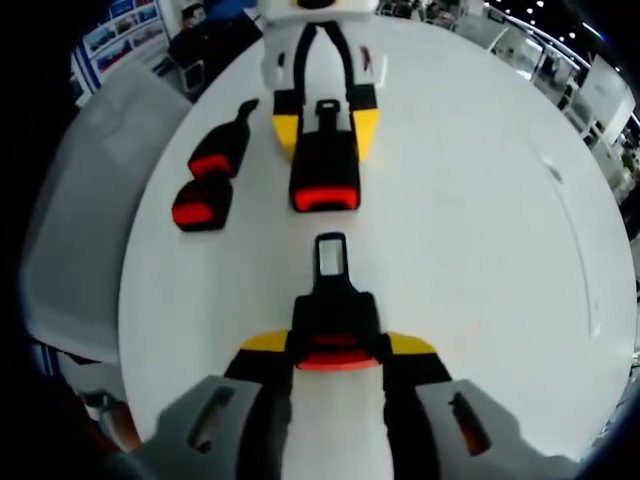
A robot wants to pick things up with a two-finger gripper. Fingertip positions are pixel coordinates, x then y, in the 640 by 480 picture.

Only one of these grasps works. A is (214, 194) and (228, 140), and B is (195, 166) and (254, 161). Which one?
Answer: B

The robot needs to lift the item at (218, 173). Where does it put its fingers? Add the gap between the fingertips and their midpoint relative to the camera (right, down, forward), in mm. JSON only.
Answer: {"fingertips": [[192, 178], [249, 164]], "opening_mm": 70, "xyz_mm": [-110, -71, 178]}

